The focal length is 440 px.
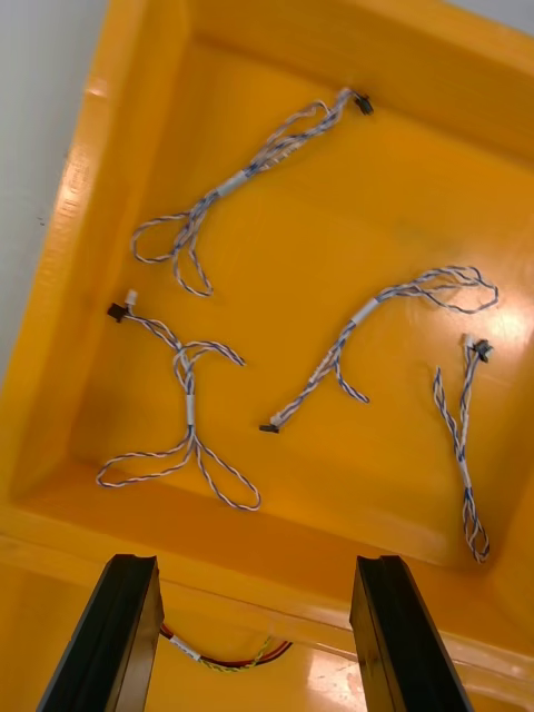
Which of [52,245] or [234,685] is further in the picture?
[234,685]

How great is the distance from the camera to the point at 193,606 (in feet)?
0.748

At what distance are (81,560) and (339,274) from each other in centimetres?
21.6

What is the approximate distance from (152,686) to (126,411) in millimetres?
196

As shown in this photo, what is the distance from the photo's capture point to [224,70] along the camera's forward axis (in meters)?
0.255

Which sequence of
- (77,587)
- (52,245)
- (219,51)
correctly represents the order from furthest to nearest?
(77,587) > (219,51) > (52,245)

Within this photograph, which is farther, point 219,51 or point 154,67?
point 219,51

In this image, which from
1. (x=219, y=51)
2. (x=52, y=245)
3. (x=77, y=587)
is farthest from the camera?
(x=77, y=587)

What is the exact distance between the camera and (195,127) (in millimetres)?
258

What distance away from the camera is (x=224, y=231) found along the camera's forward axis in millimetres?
267

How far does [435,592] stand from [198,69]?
349 mm

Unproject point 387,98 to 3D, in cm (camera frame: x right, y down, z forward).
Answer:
(7.6, -15.1, 25.5)

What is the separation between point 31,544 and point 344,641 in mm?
172

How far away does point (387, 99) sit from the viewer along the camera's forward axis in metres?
0.255

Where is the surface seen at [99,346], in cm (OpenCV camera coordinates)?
(-9.8, -0.6, 27.1)

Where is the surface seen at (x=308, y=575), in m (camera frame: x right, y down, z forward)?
(0.029, 0.123, 0.245)

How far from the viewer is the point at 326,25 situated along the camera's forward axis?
0.702 feet

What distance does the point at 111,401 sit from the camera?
27.7 centimetres

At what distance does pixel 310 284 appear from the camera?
273 mm

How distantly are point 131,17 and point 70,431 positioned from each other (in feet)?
0.729

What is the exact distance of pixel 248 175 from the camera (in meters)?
0.259

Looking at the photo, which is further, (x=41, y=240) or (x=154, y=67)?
(x=41, y=240)

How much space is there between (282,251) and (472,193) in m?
0.125
